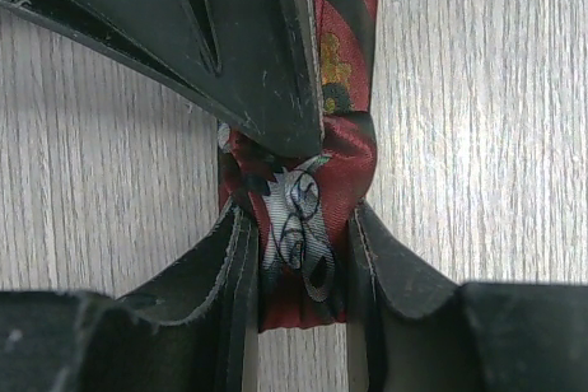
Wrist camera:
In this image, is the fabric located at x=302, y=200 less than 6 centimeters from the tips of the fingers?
yes

